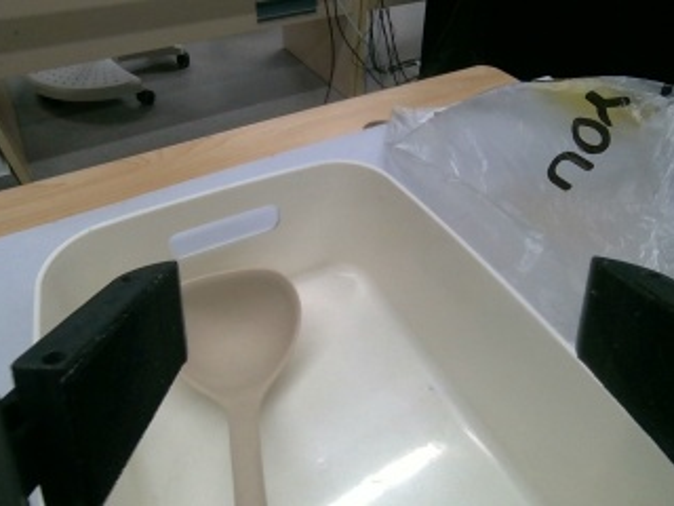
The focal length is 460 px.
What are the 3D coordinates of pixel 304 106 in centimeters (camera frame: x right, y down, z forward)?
(-12.3, -55.0, 171.9)

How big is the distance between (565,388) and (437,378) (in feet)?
0.30

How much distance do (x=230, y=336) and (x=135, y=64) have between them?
192.5cm

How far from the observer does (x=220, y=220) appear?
0.28 m

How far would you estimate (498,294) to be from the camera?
8.96 inches

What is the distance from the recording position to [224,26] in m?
1.37

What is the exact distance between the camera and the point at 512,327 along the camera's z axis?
22.4 cm

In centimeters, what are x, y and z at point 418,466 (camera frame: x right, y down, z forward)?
(4.4, 11.7, 25.0)

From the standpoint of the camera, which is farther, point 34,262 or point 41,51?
point 41,51

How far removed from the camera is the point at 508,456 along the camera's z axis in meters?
0.25

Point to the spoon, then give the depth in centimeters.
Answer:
(241,334), 28.7 centimeters

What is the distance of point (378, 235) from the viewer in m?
0.31

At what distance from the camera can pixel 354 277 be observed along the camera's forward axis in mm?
340

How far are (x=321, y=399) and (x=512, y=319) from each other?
122mm

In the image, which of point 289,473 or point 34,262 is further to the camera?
point 34,262

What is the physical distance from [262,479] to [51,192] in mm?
370

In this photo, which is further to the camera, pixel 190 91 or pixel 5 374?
pixel 190 91

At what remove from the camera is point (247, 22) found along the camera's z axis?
139.5 cm
